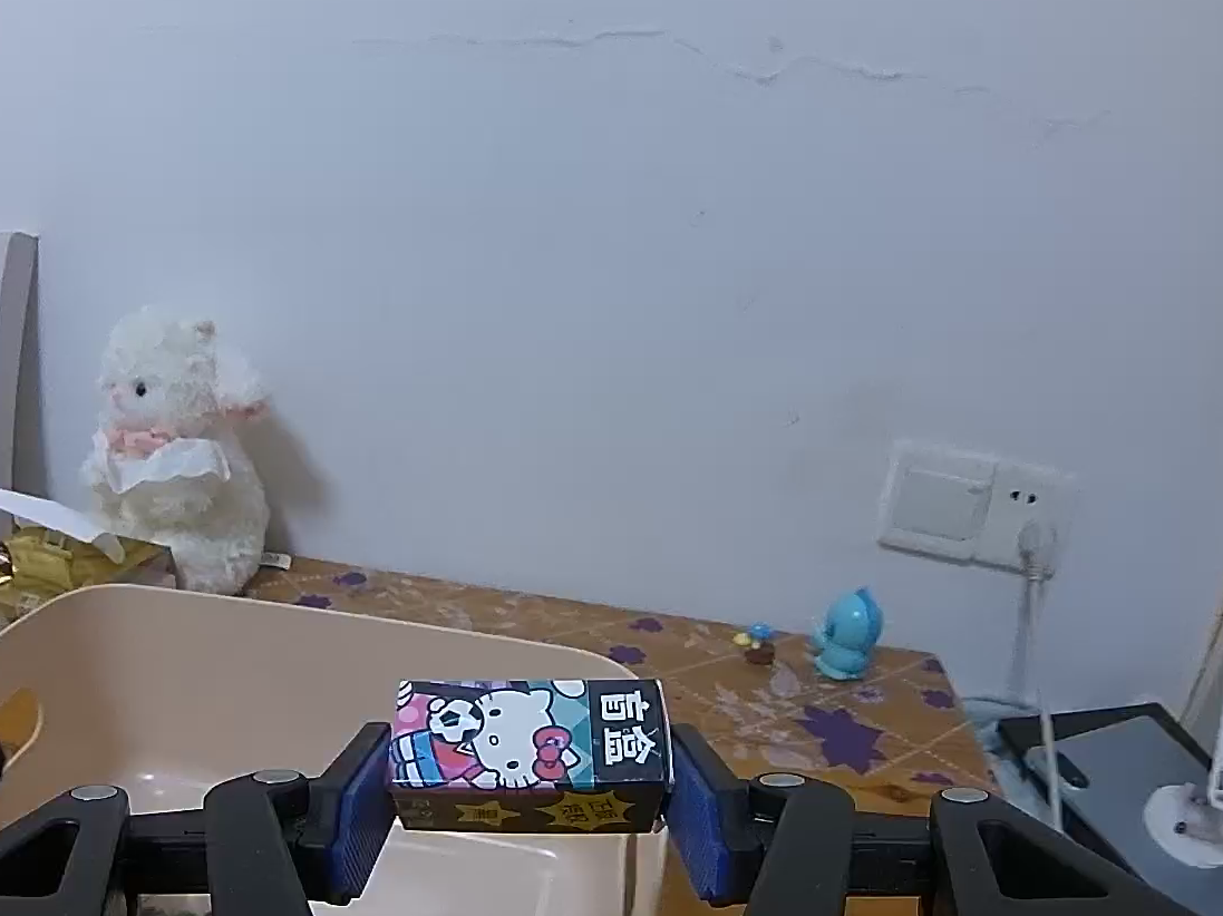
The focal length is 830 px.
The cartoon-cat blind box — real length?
4 cm or so.
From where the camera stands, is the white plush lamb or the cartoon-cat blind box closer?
The cartoon-cat blind box, I think.
